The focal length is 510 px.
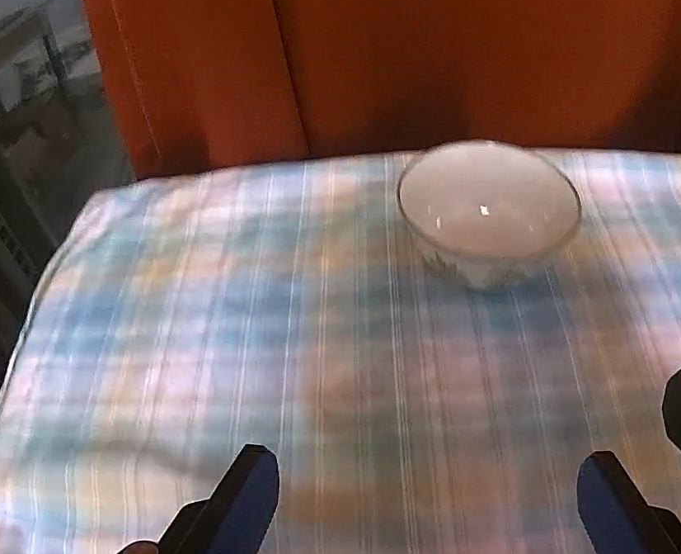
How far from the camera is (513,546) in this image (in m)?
0.227

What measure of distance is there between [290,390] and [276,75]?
9.86 inches

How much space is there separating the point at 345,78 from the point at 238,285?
0.627ft

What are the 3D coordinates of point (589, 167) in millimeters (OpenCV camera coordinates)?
(222, -104, 412)

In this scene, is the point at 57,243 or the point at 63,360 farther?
the point at 57,243

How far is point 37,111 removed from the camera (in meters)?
1.699

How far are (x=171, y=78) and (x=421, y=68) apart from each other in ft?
0.711

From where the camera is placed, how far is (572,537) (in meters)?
0.224

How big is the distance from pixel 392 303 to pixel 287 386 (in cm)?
9.0

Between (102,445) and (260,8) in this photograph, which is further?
(260,8)

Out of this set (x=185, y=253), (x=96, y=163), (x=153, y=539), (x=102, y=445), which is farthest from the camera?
(x=96, y=163)

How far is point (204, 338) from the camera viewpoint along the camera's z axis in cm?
34.1

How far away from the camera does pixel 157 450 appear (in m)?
0.288

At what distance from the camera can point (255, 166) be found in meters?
0.451

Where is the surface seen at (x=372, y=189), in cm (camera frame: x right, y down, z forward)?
(2.5, -7.3, 41.8)

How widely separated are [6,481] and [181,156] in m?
0.333

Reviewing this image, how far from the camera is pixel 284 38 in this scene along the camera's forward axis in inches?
14.55

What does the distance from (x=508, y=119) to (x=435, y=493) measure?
33.5cm

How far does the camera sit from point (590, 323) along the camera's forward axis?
0.312 meters

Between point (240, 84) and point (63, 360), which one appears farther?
point (240, 84)

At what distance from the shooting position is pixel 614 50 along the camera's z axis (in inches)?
14.28

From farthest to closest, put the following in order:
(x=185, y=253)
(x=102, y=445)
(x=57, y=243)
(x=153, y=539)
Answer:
(x=57, y=243)
(x=185, y=253)
(x=102, y=445)
(x=153, y=539)

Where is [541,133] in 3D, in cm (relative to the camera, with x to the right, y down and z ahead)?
(18.5, -14.0, 44.0)
